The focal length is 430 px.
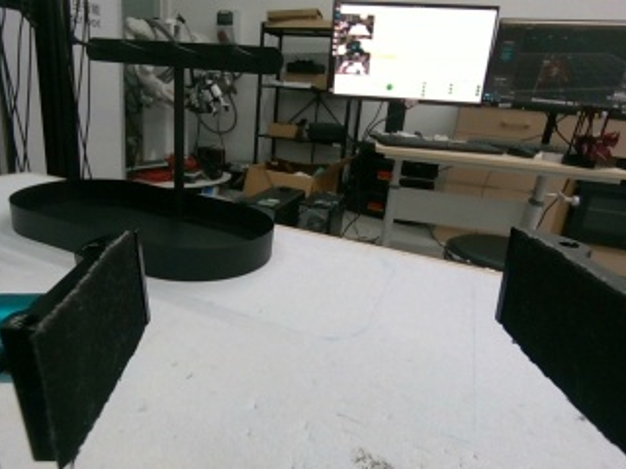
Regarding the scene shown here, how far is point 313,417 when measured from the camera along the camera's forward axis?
21.8 centimetres

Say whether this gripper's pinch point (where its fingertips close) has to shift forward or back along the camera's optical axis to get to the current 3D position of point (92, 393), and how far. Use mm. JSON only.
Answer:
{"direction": "back", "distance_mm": 45}

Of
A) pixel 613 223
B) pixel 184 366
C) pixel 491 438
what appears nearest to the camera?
pixel 491 438

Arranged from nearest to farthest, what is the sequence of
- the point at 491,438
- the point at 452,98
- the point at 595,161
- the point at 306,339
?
the point at 491,438 < the point at 306,339 < the point at 595,161 < the point at 452,98

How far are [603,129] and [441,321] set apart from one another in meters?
1.508

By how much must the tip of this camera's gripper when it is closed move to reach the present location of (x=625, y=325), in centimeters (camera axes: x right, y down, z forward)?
(5.1, 0.8, -4.1)

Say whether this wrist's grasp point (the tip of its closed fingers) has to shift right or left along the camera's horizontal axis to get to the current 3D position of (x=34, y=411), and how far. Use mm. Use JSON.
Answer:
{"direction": "left", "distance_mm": 38}

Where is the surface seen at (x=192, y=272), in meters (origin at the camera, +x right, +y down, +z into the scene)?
(-0.100, 0.032, 0.345)

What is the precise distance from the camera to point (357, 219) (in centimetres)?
298.5

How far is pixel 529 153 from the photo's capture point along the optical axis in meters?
1.534

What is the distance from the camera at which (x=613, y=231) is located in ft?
7.664

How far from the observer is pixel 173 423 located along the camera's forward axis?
201 mm

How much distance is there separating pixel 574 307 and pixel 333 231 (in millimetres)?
1863

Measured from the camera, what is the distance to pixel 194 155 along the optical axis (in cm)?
316.8

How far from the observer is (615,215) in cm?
231.5

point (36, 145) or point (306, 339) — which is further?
point (36, 145)

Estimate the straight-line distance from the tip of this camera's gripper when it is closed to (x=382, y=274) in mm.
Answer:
302

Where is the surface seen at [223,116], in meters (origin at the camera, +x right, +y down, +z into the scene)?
(-0.740, -0.979, 3.461)

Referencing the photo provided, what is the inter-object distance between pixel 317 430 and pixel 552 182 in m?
2.487

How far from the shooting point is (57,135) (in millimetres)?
1148

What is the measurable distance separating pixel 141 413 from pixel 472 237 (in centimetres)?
124.8

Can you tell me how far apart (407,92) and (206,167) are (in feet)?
5.941

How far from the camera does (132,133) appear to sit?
287.4 cm

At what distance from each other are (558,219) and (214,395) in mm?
2544

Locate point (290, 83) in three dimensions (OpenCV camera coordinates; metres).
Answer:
(-0.169, -1.096, 3.063)
